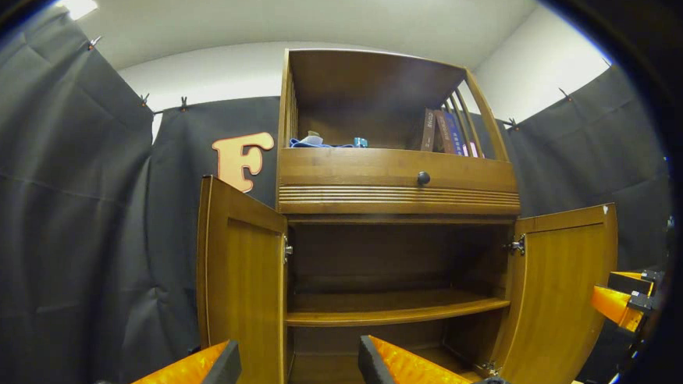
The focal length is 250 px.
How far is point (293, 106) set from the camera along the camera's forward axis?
0.726 metres

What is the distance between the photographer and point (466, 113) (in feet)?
2.308

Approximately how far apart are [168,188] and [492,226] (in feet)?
3.936

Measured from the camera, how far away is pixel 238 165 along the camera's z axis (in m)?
0.977

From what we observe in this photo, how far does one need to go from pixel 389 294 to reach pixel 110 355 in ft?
3.251

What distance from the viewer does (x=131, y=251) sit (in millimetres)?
659

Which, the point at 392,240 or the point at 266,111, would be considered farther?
the point at 266,111

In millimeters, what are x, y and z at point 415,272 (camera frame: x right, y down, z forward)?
(263, 297, 789)

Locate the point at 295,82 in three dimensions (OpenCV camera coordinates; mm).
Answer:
(-136, -429, 768)

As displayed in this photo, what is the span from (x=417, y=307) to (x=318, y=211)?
333 mm

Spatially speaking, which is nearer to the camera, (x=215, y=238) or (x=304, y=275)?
(x=215, y=238)

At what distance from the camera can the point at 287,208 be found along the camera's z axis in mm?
438

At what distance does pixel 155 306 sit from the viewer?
664mm

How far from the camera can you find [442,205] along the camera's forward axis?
1.476 ft

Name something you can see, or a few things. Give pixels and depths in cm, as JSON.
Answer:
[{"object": "brown wooden shoe cabinet", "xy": [397, 198], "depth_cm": 44.8}, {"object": "dark knob", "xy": [422, 178], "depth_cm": 45.2}]

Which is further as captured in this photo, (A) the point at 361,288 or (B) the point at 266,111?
(B) the point at 266,111

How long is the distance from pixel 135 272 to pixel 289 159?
0.781m

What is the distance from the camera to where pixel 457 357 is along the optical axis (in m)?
0.577
